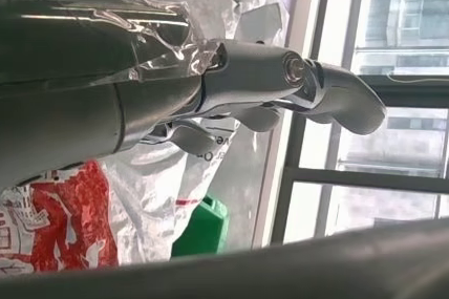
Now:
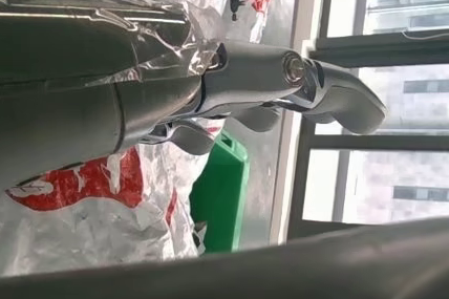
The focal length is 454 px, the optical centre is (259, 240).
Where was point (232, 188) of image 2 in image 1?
[211, 240]
